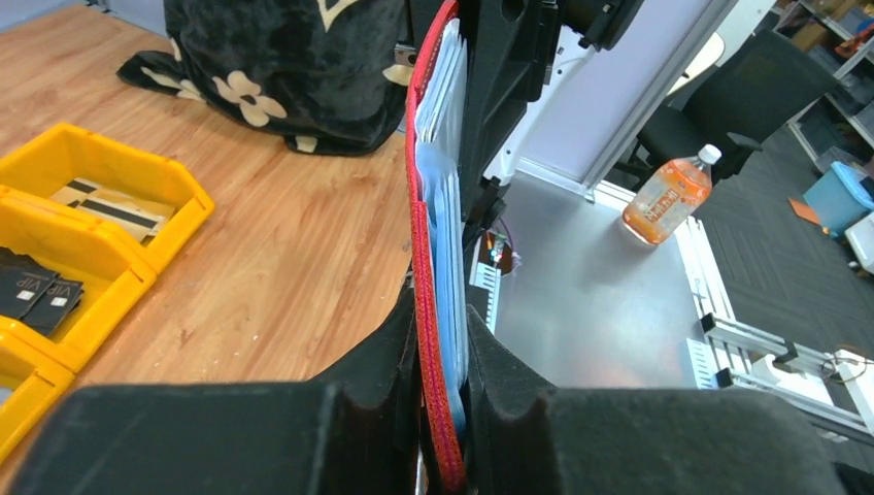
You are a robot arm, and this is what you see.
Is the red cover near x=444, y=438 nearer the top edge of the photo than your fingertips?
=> no
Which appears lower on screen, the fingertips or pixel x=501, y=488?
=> pixel x=501, y=488
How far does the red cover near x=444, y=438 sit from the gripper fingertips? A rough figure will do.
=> 7 cm
